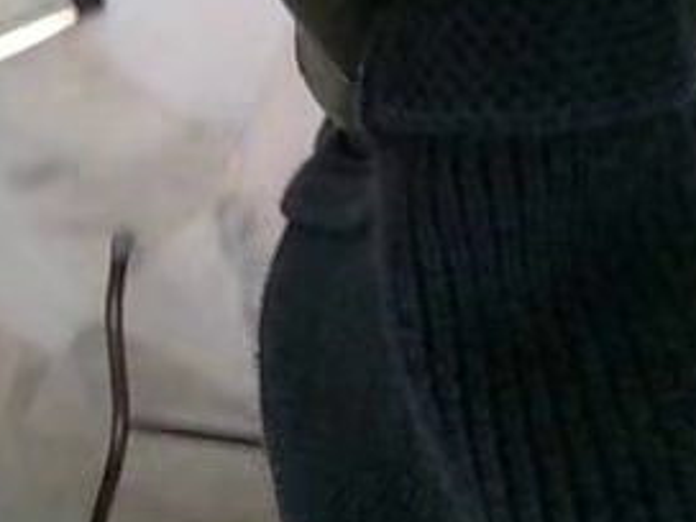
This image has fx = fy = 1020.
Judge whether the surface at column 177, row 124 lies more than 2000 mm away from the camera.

no

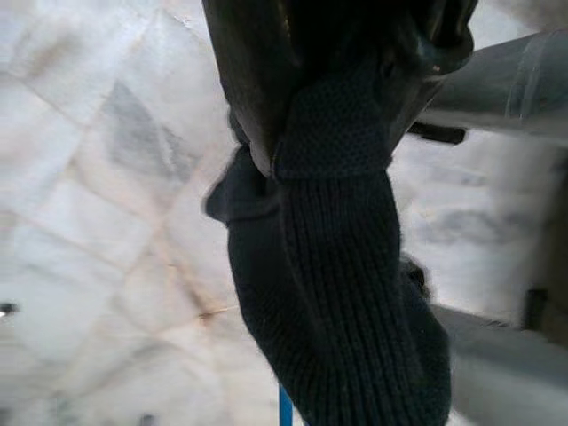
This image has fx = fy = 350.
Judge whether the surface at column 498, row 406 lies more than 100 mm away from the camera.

yes

